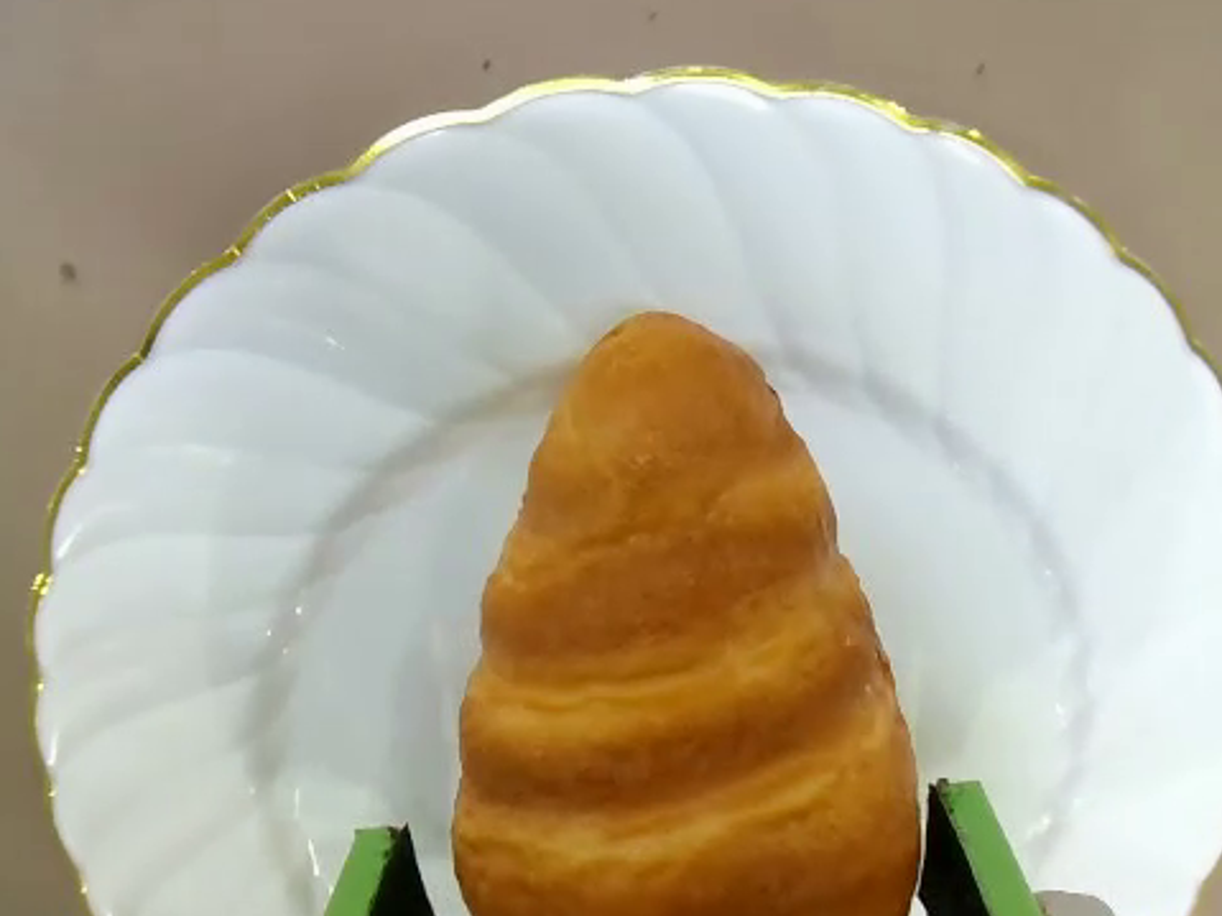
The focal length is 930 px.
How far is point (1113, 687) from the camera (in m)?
0.145
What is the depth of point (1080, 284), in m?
0.122
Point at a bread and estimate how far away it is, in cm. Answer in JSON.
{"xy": [667, 608], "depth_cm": 11.3}
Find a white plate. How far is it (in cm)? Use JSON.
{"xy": [256, 562], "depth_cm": 13.4}
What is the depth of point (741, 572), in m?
0.112
